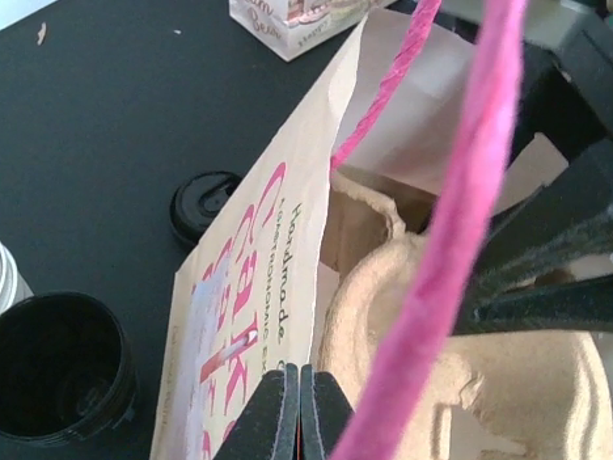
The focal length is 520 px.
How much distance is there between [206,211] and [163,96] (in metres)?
0.183

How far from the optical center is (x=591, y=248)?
4.67 inches

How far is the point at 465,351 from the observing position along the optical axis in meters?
0.202

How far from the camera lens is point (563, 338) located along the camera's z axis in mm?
174

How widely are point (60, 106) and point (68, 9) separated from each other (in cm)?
17.0

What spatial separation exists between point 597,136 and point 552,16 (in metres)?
0.062

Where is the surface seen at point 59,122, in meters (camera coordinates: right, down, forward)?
(-0.260, -0.113, 0.531)

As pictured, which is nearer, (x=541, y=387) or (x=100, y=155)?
(x=541, y=387)

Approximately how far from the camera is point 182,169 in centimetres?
50.8

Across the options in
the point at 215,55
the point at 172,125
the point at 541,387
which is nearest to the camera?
the point at 541,387

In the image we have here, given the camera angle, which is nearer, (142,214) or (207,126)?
(142,214)

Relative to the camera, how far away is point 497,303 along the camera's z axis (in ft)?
0.529

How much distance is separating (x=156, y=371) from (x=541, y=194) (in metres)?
0.350

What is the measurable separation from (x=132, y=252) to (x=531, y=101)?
1.257ft

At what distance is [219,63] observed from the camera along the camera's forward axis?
0.589 metres

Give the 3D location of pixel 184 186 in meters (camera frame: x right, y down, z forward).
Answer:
(-0.111, -0.039, 0.462)

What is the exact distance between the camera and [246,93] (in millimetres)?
566

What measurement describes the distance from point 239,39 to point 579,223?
1.856 ft

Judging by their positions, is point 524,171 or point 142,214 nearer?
point 524,171

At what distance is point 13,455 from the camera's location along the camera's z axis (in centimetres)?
36.7

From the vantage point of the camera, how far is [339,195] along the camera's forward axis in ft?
0.565

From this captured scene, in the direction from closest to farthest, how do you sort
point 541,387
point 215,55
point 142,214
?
point 541,387
point 142,214
point 215,55

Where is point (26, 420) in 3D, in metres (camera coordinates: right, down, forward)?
(-0.175, 0.119, 0.318)
